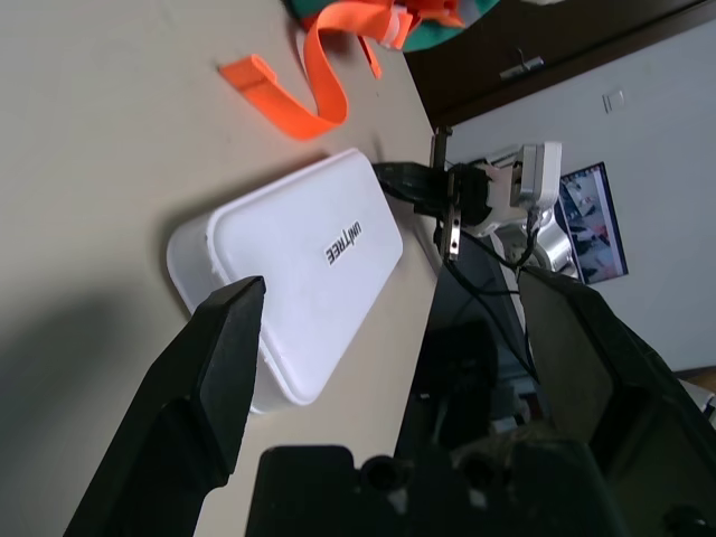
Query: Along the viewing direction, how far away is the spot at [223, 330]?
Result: approx. 93 mm
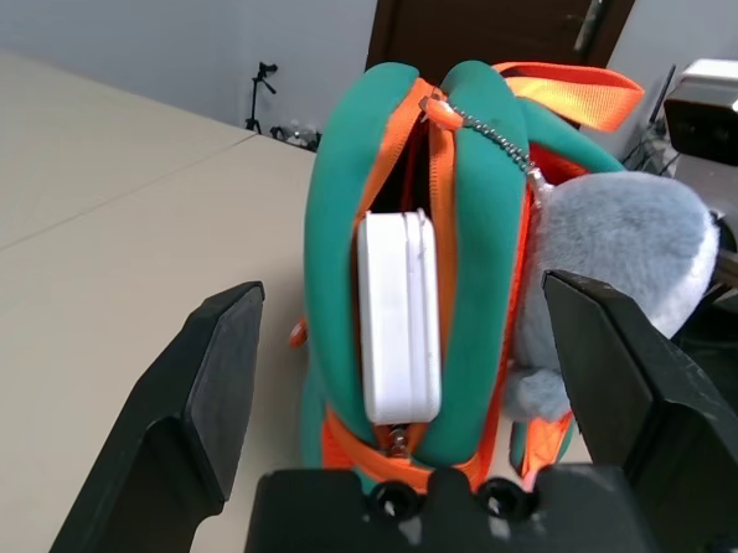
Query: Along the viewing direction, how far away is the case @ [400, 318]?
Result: approx. 187 mm
